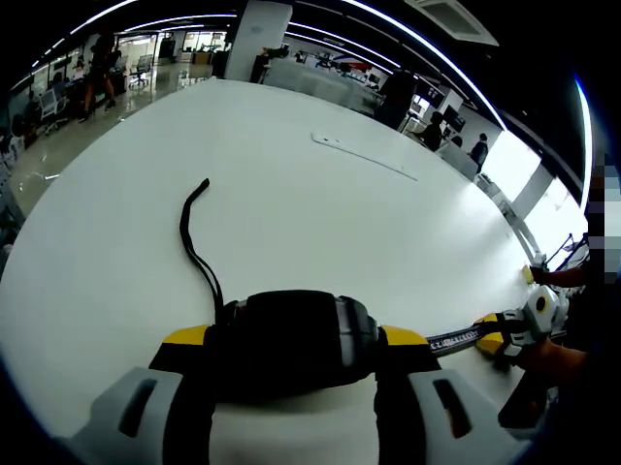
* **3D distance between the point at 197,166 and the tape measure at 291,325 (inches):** 9.8
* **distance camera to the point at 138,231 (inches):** 5.9
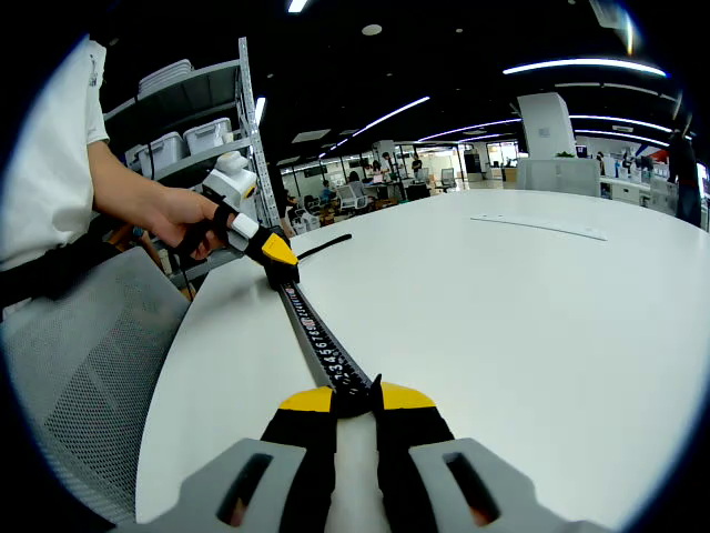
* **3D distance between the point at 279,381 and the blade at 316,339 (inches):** 1.7
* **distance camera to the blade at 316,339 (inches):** 6.6
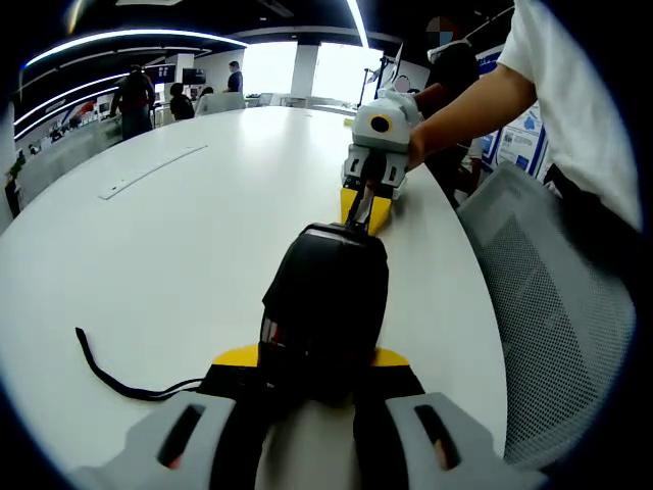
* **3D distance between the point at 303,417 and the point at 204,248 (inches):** 6.4
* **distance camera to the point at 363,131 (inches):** 9.5
